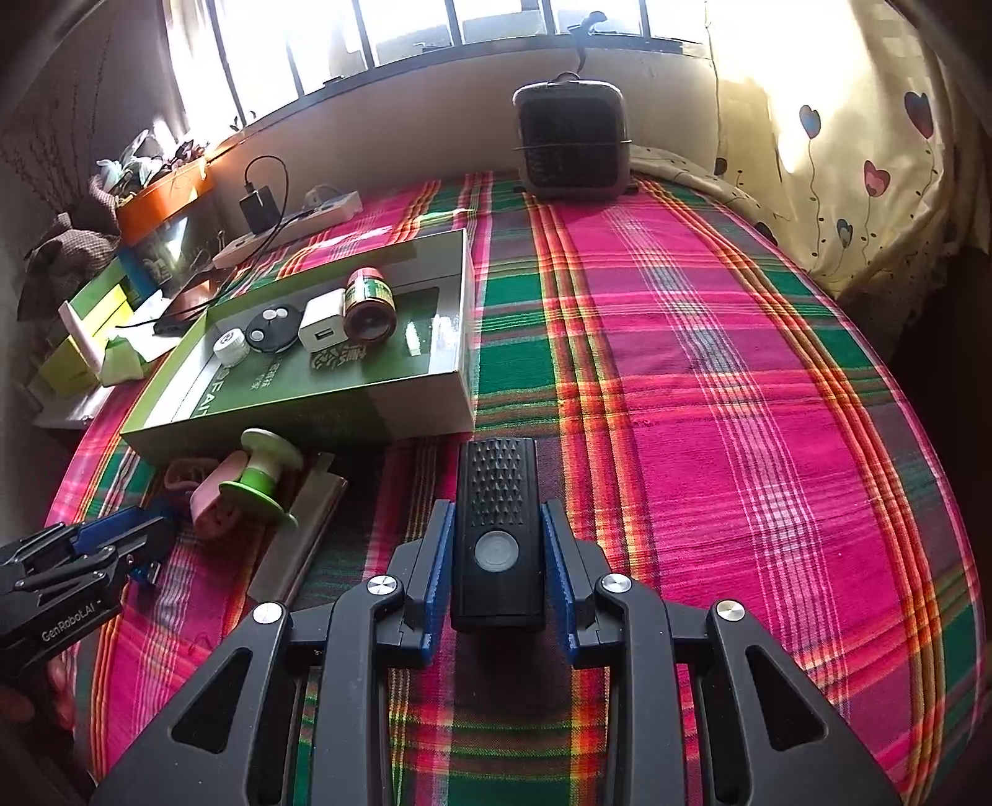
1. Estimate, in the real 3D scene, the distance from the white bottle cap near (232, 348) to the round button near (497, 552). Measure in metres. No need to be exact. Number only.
0.25
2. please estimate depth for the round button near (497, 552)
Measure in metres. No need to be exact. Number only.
0.10
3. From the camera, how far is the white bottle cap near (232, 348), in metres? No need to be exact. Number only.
0.23
